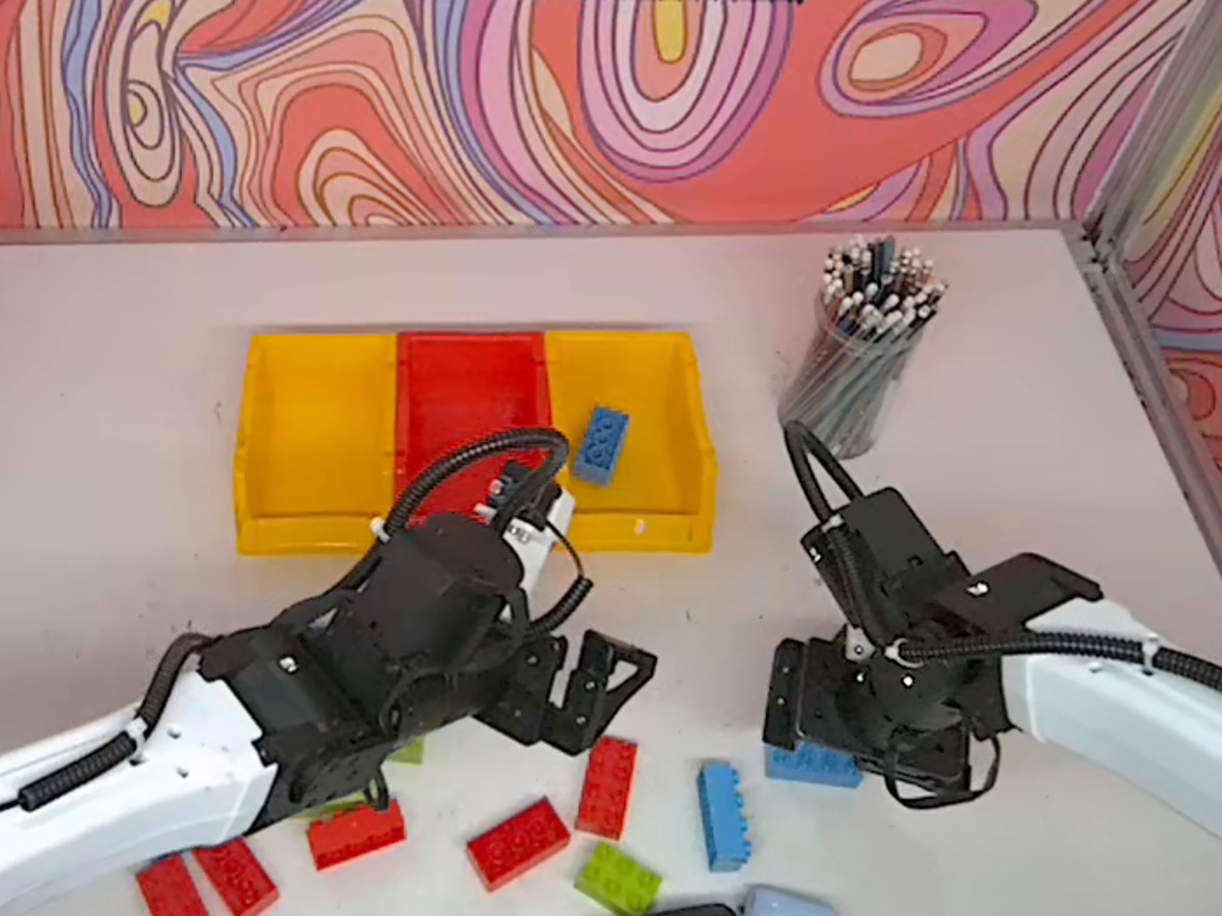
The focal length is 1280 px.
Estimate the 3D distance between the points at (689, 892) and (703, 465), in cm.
30.6
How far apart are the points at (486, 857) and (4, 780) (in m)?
0.44
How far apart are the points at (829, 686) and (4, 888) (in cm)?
51.2
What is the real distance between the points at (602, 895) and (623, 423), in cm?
38.4
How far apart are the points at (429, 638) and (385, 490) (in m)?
0.35
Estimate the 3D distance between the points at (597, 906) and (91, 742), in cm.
44.7
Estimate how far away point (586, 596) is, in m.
0.68
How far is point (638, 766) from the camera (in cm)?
89.8
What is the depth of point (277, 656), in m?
0.60
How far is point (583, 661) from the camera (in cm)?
71.9
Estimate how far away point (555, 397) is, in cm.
102.8
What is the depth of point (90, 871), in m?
0.52
